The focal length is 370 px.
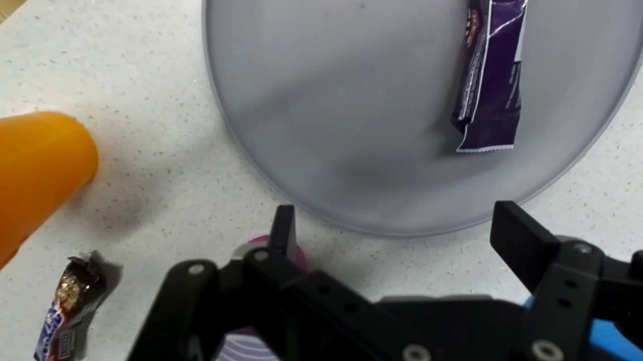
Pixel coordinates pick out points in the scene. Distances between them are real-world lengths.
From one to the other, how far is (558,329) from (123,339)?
1.229 feet

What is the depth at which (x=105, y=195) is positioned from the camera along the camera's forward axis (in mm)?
281

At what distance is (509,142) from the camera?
23.9cm

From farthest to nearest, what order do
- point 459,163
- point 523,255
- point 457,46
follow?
point 459,163 → point 457,46 → point 523,255

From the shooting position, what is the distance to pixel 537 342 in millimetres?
71

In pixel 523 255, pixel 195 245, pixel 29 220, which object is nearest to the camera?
pixel 523 255

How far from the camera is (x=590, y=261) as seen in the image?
0.104 m

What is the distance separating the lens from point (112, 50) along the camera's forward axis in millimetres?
239

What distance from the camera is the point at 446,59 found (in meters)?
0.235

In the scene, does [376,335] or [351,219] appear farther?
[351,219]

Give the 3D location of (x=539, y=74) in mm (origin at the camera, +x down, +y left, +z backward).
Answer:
(-66, -139, -238)

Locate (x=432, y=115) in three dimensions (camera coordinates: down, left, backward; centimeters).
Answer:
(-4.1, -7.3, -25.0)

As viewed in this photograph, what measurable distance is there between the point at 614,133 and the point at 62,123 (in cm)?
37.9

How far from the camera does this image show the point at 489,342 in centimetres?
8.0

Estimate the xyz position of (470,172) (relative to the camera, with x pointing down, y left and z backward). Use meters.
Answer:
(-0.003, -0.105, -0.265)

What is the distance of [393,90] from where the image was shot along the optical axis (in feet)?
0.798

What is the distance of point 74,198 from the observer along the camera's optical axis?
282 millimetres

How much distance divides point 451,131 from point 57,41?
10.50 inches

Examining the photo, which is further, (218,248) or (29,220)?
(218,248)

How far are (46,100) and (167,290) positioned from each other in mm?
232

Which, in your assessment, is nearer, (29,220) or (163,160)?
(29,220)

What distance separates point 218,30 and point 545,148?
9.01 inches

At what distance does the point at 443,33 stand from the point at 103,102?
230 mm
